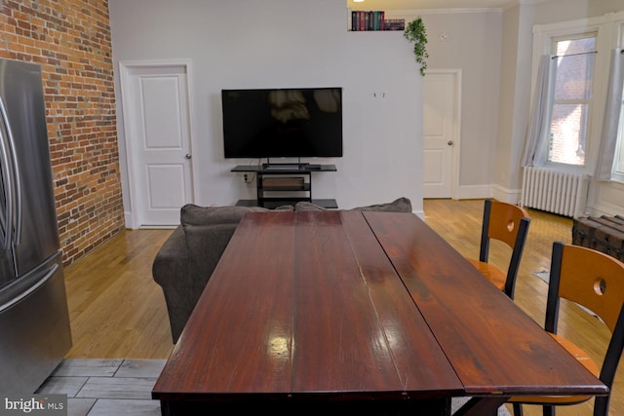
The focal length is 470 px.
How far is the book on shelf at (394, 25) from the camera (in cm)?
548.8
